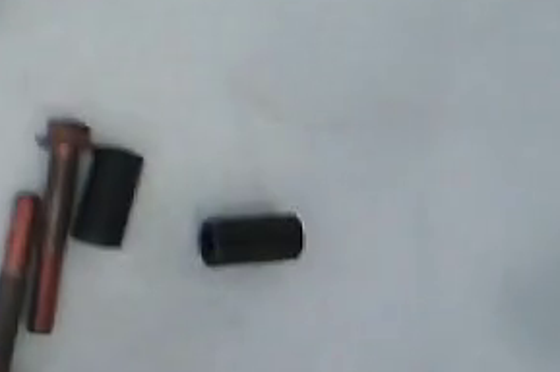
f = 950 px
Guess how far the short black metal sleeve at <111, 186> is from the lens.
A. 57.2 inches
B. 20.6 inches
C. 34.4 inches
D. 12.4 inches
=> D
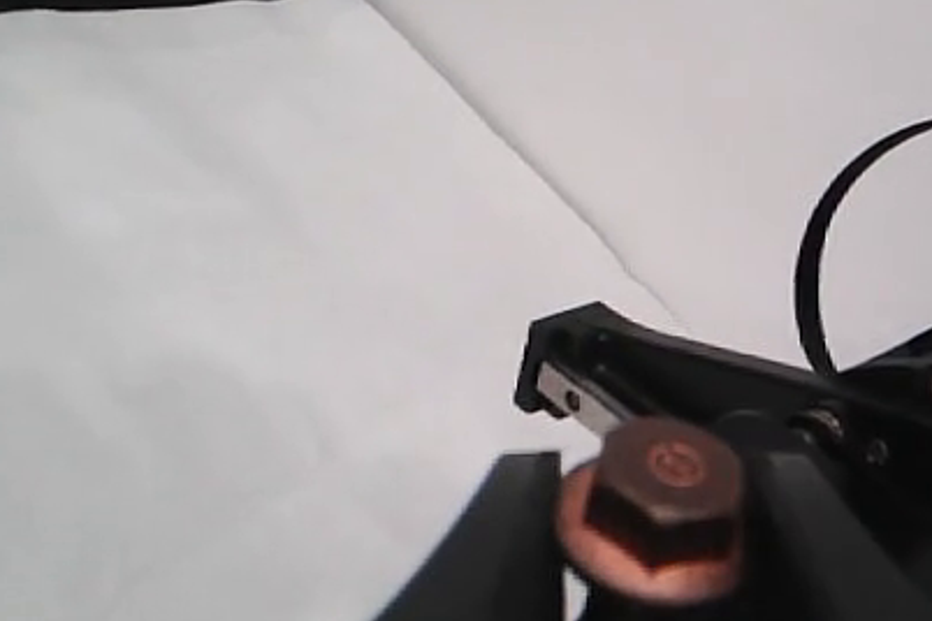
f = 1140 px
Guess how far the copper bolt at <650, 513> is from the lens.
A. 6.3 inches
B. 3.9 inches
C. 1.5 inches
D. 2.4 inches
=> B
